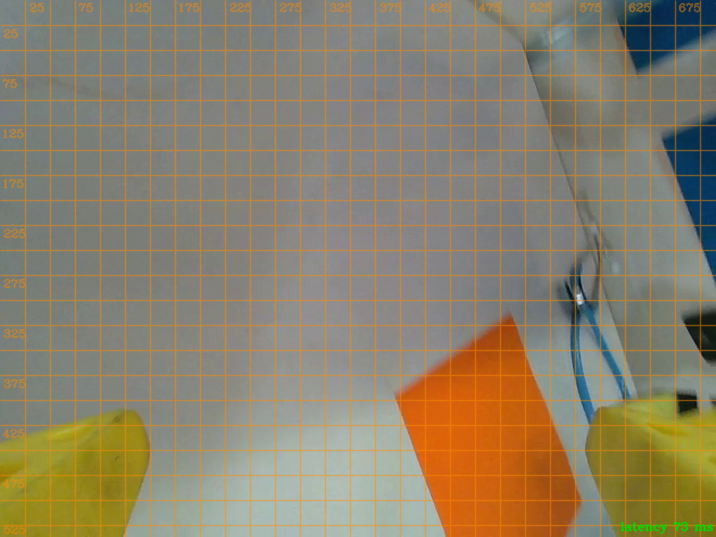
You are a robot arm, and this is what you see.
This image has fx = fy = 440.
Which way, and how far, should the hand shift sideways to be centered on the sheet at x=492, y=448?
right 105 mm
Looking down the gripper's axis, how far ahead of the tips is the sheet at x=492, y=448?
185 mm
